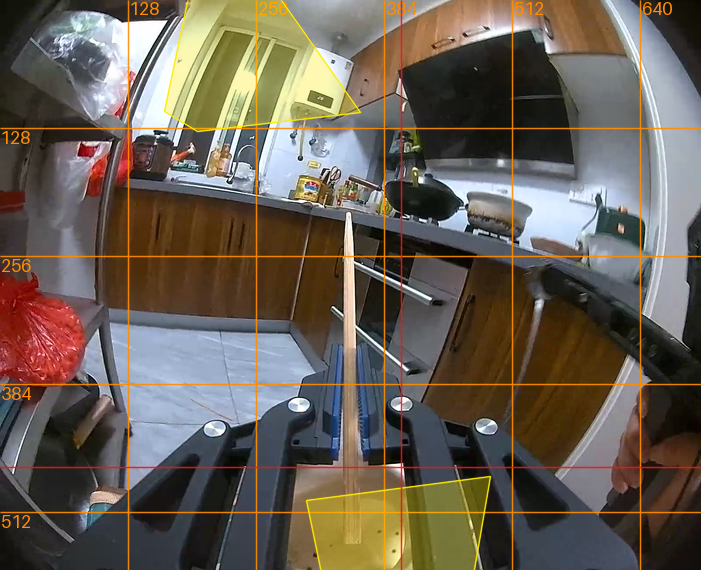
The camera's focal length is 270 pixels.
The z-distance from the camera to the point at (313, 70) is 148 cm.
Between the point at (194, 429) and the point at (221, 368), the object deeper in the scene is the point at (221, 368).
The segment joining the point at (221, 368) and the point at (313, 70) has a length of 201 cm.
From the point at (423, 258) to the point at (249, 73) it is 202 cm.
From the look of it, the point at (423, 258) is 75 cm from the camera.
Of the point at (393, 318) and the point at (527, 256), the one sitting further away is the point at (393, 318).
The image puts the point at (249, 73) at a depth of 151 cm.
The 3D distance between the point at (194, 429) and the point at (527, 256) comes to 108 cm.
